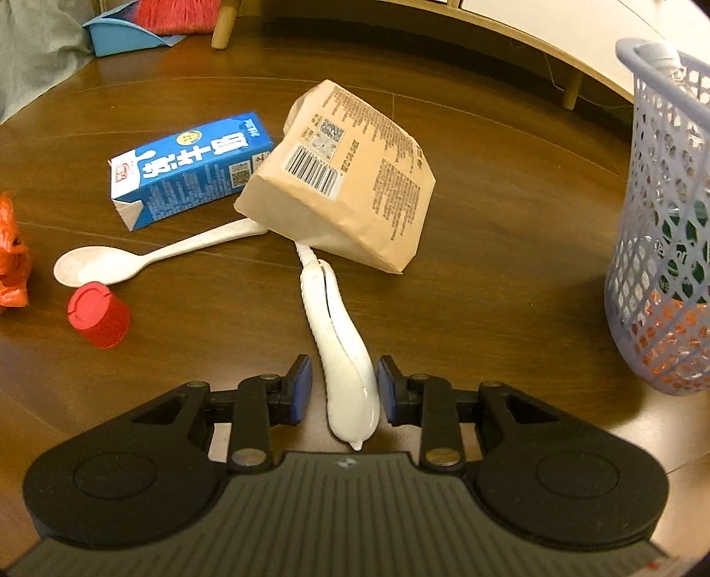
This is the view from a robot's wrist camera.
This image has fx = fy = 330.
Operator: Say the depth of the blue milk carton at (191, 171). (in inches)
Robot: Looks like 7.6 in.
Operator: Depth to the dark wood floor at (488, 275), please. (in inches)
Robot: The camera is 8.6 in from the dark wood floor at (488, 275).
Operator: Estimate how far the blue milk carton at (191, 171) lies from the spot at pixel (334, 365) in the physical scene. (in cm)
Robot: The distance is about 15.6 cm.
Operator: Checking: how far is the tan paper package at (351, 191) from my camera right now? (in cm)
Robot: The tan paper package at (351, 191) sits about 16.6 cm away.
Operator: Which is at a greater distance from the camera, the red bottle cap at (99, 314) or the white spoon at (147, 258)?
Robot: The farther one is the white spoon.
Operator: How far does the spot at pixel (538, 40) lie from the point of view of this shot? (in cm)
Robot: Depth: 31.5 cm.
